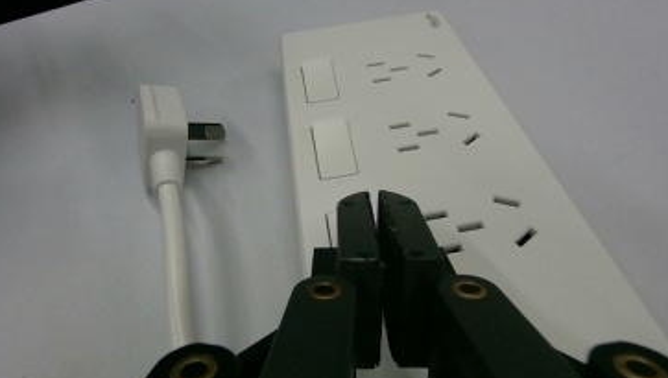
Camera-to-plug @ [163, 117] range?
roughly 6.1 inches

What's the depth of point [591, 96] in this frame?
roughly 7.4 inches

What is the distance between the camera and point [119, 19]?
roughly 11.6 inches

How far is point [336, 262] away from the plug @ [163, 117]?
roughly 4.3 inches

What's the camera's distance to point [336, 262]?
roughly 3.1 inches

Looking at this photo, what's the depth of point [124, 192]?
roughly 7.0 inches

